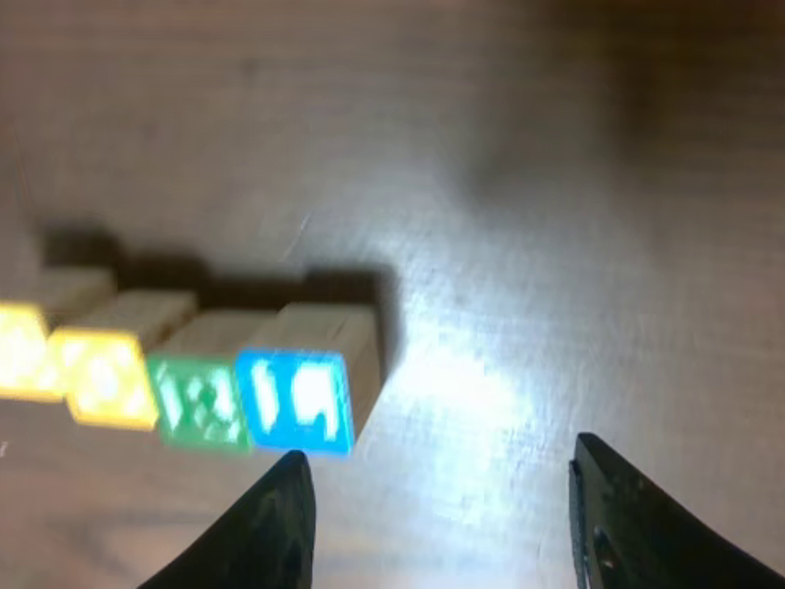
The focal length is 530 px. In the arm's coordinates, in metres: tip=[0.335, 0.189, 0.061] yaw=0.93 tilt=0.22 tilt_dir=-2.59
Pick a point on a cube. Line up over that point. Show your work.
Cube: pixel (4, 326)
Spot straight below the gripper: (474, 334)
Offset right in the image ~ -0.134 m
Offset up in the image ~ 0.002 m
Image right, in the arm's axes = (cos(yaw), sin(yaw)) = (cos(0.93), sin(0.93)) = (0.598, 0.802)
Image up, in the arm's axes = (-sin(yaw), cos(yaw)) = (-0.802, 0.598)
Move = offset right * image right + offset up * image up = -0.134 * (0.598, 0.802) + 0.002 * (-0.802, 0.598) = (-0.082, -0.106) m
Goal = tip + move = (0.335, 0.189) + (-0.082, -0.106) = (0.253, 0.083) m
Distance to move = sqrt((-0.082)**2 + (-0.106)**2) = 0.134 m
Already lined up (within 0.02 m)? 0.134 >= 0.02, so no
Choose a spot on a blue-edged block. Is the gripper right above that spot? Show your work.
Blue-edged block: pixel (291, 378)
Spot straight below the gripper: (474, 334)
Offset right in the image ~ -0.044 m
Offset up in the image ~ -0.004 m
Image right, in the arm's axes = (cos(yaw), sin(yaw)) = (cos(0.93), sin(0.93)) = (0.598, 0.802)
Image up, in the arm's axes = (-sin(yaw), cos(yaw)) = (-0.802, 0.598)
Move = offset right * image right + offset up * image up = -0.044 * (0.598, 0.802) + (-0.004) * (-0.802, 0.598) = (-0.023, -0.038) m
Goal = tip + move = (0.335, 0.189) + (-0.023, -0.038) = (0.312, 0.151) m
Distance to move = sqrt((-0.023)**2 + (-0.038)**2) = 0.044 m
Lined up (within 0.02 m)? 0.044 >= 0.02, so no
